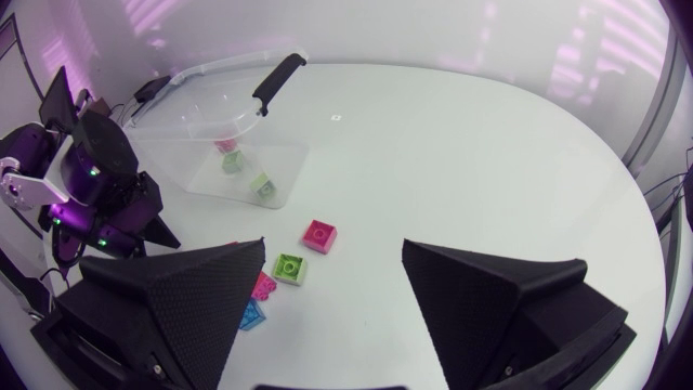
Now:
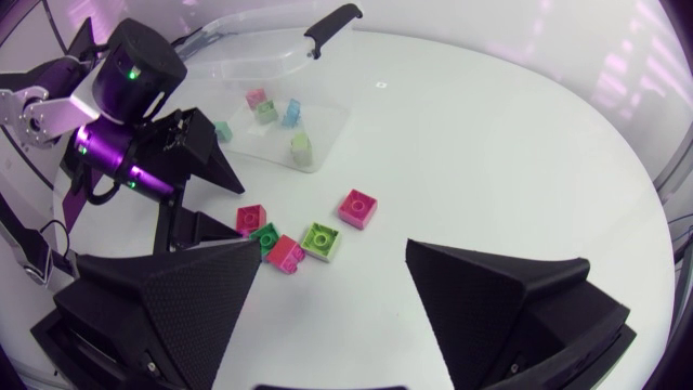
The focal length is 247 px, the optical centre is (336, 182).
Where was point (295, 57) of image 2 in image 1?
[246, 118]
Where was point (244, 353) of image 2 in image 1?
[238, 372]
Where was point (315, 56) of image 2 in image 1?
[263, 114]
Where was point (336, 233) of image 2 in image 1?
[301, 260]
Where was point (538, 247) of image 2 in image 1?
[495, 248]
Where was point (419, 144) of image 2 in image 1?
[372, 170]
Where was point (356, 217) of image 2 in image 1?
[319, 243]
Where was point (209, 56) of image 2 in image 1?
[177, 107]
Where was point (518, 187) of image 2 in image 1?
[470, 196]
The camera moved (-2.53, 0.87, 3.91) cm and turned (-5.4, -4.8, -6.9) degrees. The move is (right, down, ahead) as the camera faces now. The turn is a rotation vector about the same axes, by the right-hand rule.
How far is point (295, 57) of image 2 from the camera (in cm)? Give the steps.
Match in image 1: (246, 118)
Lens distortion: too large to triangulate
Depth by eye ≈ 17.1 cm
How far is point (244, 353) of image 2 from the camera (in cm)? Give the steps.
Match in image 1: (238, 372)
Lens distortion: too large to triangulate
Depth by eye ≈ 20.1 cm
